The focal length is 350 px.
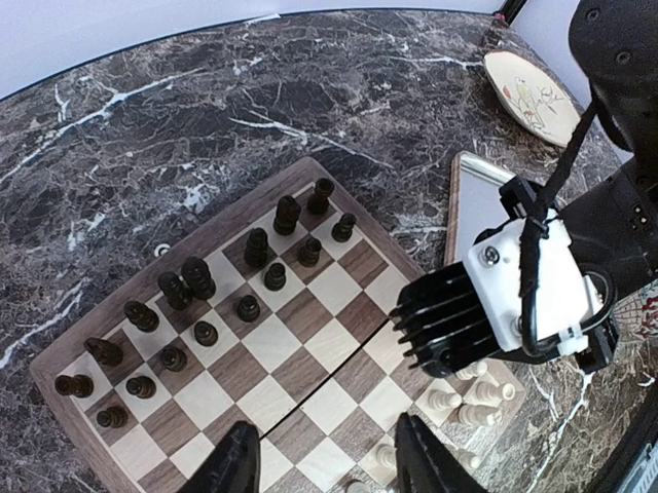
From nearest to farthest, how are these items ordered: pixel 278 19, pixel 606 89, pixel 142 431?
pixel 606 89 < pixel 142 431 < pixel 278 19

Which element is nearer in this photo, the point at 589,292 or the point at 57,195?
the point at 589,292

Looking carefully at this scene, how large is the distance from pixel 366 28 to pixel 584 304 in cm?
47.7

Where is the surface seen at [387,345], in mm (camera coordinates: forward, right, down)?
(248, 49, 71)

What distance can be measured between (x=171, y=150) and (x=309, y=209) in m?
0.147

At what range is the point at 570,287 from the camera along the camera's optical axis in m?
0.105

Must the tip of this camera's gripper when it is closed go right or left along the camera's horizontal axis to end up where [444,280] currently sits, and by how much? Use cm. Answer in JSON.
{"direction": "right", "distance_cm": 3.8}

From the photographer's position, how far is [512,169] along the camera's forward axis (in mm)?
387

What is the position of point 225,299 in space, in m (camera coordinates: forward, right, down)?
(0.239, -0.066, 0.036)

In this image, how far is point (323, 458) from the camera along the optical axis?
0.209 m

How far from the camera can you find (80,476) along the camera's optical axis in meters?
0.185

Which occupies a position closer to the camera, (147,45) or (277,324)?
(277,324)

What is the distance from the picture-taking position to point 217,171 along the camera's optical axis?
0.303 m

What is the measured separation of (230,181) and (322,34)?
26.4 centimetres

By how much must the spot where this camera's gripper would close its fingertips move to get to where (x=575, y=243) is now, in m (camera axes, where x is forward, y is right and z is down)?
(0.040, 0.114, -0.056)

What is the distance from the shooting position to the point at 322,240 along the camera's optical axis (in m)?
0.270

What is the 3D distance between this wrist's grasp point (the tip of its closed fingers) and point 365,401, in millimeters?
150

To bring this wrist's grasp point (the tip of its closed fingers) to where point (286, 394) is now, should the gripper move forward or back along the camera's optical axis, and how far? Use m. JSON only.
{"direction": "forward", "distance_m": 0.129}

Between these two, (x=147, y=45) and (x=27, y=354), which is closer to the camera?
(x=27, y=354)

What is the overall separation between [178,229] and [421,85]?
34.0 cm

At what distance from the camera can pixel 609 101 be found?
0.074 meters

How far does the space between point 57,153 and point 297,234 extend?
0.854 feet

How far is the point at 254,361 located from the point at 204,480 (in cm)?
16.8

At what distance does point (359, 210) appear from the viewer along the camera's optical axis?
28.7cm

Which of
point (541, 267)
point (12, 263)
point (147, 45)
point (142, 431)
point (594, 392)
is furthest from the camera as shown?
point (147, 45)

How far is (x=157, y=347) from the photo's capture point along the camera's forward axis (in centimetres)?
21.6

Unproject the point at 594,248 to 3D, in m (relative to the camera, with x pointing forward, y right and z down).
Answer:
(0.124, 0.122, 0.000)
